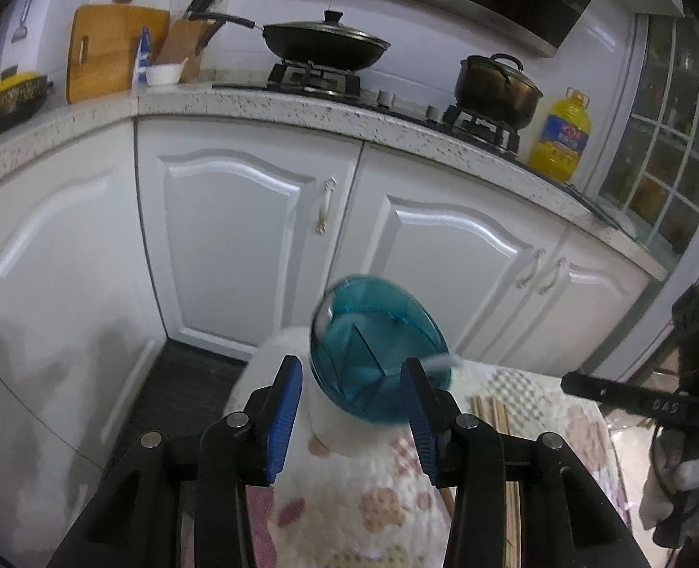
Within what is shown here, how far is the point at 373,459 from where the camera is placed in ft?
0.876

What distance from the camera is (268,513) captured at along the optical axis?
0.649 ft

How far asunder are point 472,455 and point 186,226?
25.57 inches

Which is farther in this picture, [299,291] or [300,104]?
[299,291]

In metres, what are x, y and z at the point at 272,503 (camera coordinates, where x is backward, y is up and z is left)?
(-0.207, -0.198, 0.070)

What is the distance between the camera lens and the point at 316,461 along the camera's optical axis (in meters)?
0.253

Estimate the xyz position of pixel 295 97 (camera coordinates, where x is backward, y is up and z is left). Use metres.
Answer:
(-0.407, 0.304, 0.087)

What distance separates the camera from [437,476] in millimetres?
59

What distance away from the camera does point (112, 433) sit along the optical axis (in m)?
0.489

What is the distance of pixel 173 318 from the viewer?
748mm

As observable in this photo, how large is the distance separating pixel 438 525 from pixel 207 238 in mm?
632

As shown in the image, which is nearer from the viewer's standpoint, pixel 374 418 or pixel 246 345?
pixel 374 418

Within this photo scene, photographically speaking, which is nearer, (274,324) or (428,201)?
(428,201)

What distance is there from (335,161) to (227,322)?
19.83 inches

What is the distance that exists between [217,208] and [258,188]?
4.05 inches

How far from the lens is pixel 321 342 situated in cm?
21.3

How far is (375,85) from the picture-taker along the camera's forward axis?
0.830m
